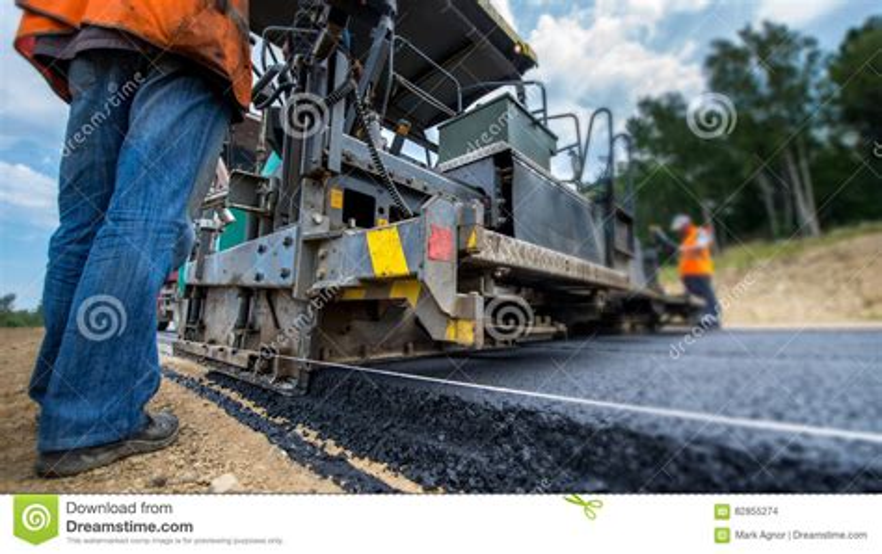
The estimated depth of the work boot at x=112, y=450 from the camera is 99.2 cm.
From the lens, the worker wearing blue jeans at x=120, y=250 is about 101.8 cm away.
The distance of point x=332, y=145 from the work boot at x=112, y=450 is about 100.9 cm.
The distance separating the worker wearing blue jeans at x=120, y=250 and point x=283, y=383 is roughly 67.0 cm.
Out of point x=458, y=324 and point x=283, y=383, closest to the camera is point x=458, y=324.
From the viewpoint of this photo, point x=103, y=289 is 99.9 cm away.
